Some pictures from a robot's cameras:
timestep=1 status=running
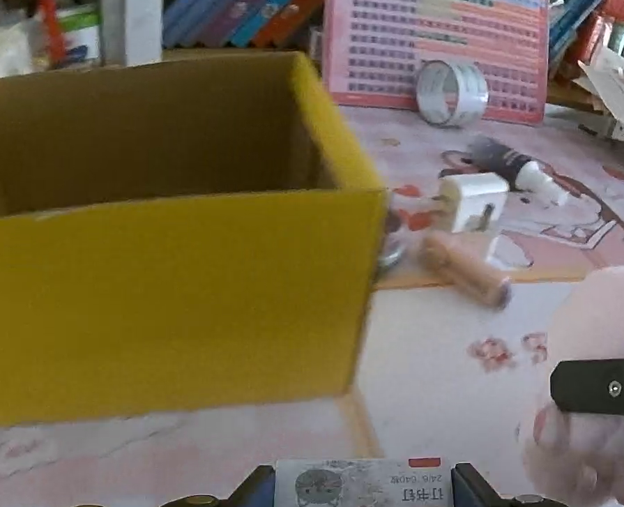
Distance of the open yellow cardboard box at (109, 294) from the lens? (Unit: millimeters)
195
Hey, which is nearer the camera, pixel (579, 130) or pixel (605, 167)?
pixel (605, 167)
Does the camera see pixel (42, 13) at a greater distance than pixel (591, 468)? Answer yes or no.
Yes.
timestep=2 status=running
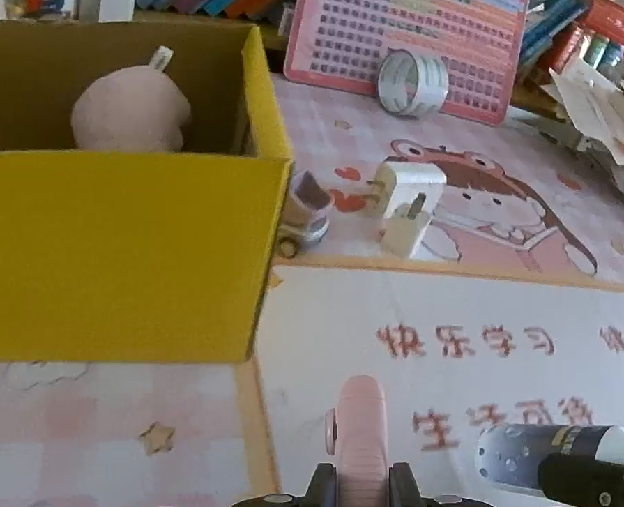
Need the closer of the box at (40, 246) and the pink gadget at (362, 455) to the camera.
pink gadget
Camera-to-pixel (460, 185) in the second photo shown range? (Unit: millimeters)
504
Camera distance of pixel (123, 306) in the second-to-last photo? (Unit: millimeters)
200
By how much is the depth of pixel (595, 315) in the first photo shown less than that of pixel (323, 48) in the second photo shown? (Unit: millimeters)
435
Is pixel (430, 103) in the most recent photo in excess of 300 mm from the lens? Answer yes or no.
Yes.
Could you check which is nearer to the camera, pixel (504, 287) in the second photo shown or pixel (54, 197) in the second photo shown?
pixel (54, 197) in the second photo shown
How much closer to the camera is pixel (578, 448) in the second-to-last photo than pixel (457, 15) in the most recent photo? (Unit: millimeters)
477
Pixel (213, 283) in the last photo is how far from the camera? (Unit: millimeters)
229
